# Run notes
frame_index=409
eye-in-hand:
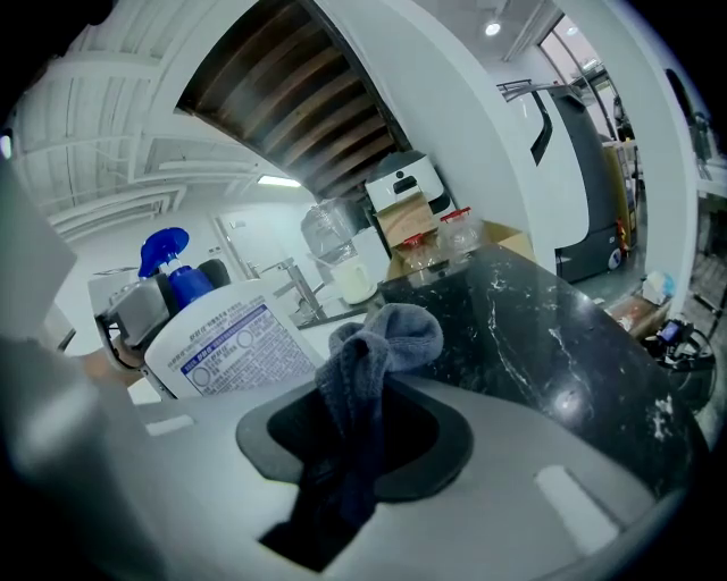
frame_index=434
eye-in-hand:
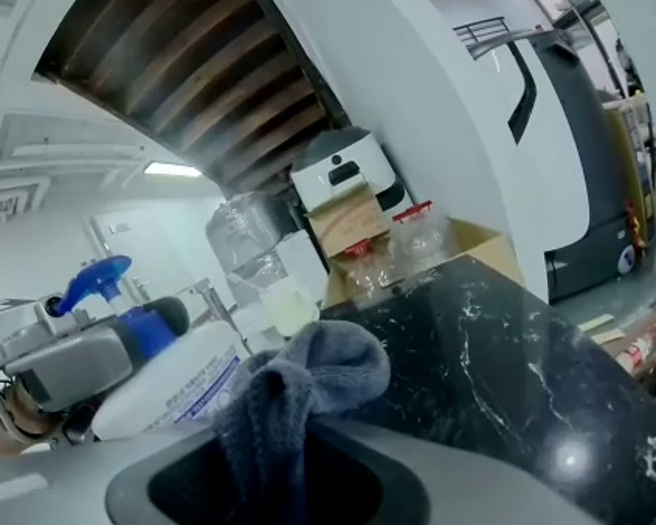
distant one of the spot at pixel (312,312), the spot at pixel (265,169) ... the spot at pixel (265,169)
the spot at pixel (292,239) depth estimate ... 105.9 cm
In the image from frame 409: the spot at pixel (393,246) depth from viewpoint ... 100.4 cm
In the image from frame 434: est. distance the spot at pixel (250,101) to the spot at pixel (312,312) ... 194.8 cm
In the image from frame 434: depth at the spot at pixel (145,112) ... 129.9 cm
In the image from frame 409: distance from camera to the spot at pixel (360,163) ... 187.4 cm
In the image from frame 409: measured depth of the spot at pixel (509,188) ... 43.4 cm
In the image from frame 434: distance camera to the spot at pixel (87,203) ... 175.3 cm
